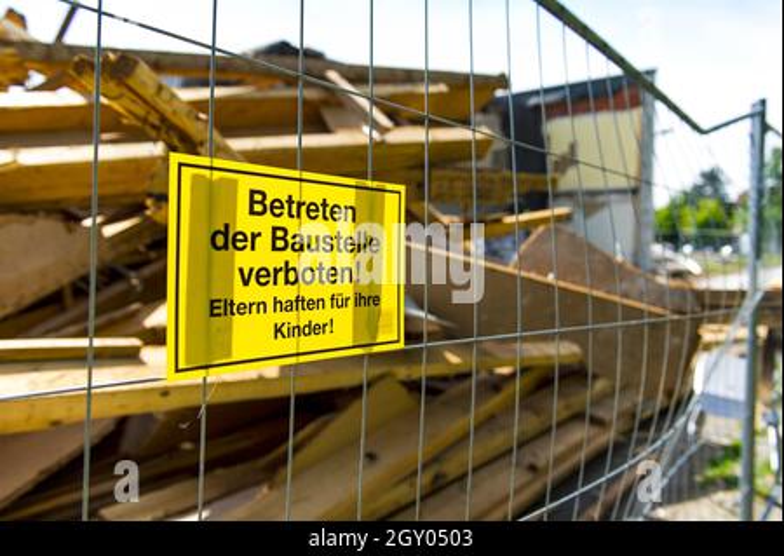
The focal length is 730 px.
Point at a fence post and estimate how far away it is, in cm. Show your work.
Location: (751, 316)
Edges: (744, 518), (762, 100)
Apparent size = sqrt((762 - 744)**2 + (518 - 100)**2) = 418 px
Real size ~ 180.0 cm
Distance = focal length * real size / apparent size = 730 * 180.0 / 418 = 314.4 cm
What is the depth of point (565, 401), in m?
3.31
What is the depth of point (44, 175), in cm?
246.0
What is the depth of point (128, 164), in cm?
255.5
